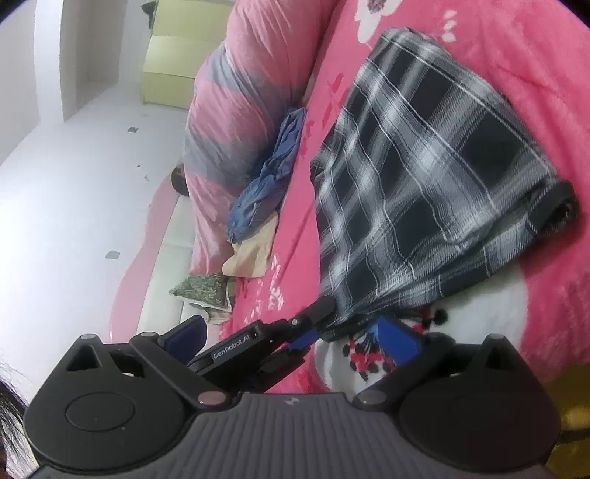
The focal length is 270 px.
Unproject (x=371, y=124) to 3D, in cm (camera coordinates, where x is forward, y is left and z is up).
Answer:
(20.2, -6.6, 10.5)

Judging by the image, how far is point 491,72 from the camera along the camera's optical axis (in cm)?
10.5

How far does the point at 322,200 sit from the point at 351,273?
0.119 meters

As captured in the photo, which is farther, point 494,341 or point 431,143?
point 431,143

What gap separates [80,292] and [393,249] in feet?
4.810

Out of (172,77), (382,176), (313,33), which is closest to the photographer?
(382,176)

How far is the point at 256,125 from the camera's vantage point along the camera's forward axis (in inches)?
27.37

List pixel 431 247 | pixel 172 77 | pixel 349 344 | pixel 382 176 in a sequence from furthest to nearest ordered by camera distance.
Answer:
pixel 172 77, pixel 349 344, pixel 382 176, pixel 431 247

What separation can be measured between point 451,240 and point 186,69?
2.517 m

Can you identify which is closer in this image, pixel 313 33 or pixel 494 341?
pixel 494 341

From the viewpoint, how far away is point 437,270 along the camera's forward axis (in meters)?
0.126

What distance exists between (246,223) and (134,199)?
1235 mm

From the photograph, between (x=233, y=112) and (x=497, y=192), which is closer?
(x=497, y=192)

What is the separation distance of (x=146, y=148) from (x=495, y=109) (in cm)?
221.5

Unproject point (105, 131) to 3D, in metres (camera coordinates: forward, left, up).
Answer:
(1.749, 1.588, 1.019)

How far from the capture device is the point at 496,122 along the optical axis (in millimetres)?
88

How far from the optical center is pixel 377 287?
17.5cm

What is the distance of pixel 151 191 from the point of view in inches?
62.04

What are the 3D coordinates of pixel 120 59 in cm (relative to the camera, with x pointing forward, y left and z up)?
(194.3, 185.8, 208.2)

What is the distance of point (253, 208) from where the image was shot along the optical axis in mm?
653

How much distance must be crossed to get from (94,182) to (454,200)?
2.015 metres

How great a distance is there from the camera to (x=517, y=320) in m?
0.087

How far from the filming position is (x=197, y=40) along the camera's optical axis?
1637 millimetres
